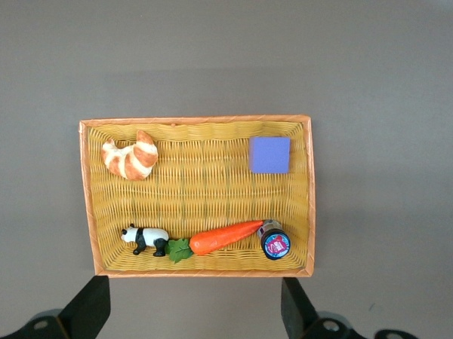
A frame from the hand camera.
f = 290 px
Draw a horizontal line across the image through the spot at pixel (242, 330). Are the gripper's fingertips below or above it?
Above.

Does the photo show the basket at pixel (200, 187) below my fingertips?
No.

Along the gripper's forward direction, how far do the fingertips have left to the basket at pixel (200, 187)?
~401 millimeters.

